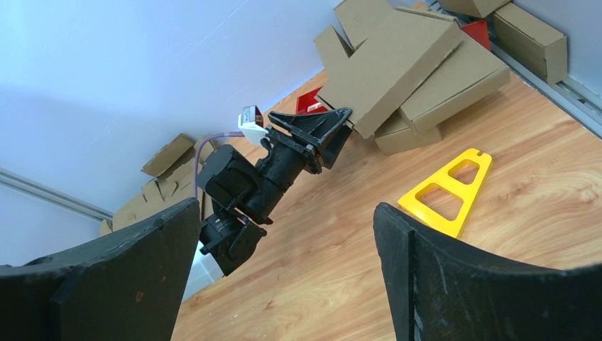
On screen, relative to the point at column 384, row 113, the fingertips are lower.
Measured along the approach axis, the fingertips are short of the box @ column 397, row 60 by 33 centimeters.
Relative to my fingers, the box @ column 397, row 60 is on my right.
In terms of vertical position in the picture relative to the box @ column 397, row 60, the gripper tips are further down.
